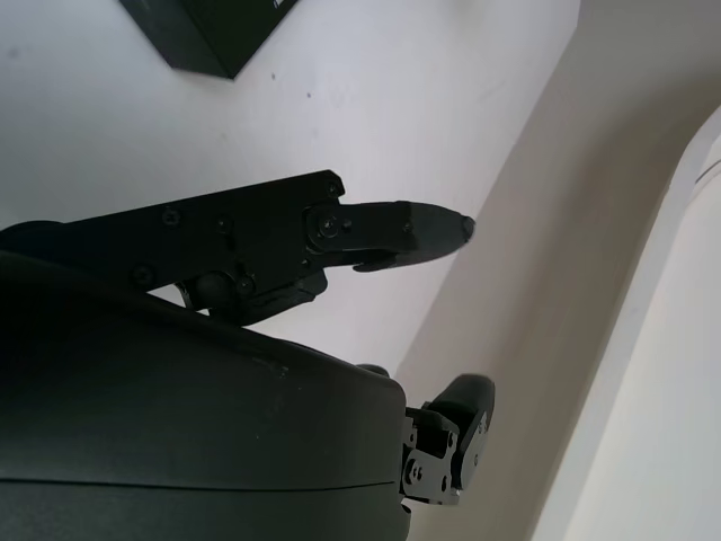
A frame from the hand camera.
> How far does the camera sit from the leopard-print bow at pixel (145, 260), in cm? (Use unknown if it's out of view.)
unknown
